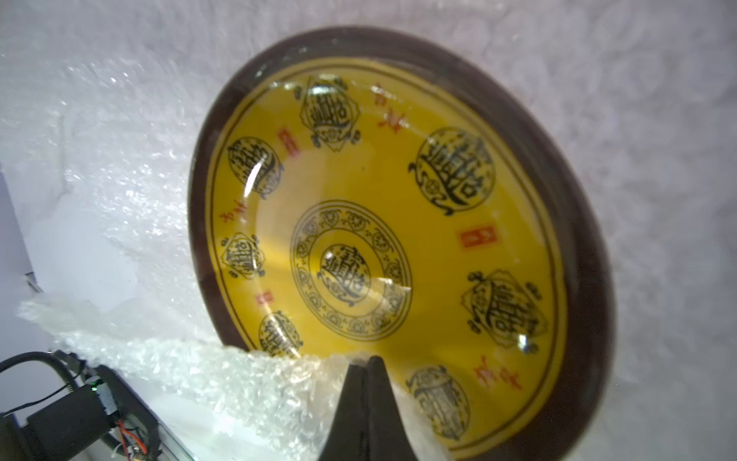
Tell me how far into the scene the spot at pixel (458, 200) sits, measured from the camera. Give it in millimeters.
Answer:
The camera is 82 millimeters from the spot at pixel (458, 200).
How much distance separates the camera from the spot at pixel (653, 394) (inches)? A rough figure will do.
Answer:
Depth: 3 inches.
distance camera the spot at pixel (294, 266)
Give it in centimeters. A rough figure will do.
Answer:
12 centimeters or so.
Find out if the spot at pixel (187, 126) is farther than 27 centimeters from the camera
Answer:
no
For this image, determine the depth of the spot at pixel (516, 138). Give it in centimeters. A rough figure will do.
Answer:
It's 7 centimeters away.
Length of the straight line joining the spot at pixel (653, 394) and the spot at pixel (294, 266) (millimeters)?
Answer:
Looks like 126 millimeters.
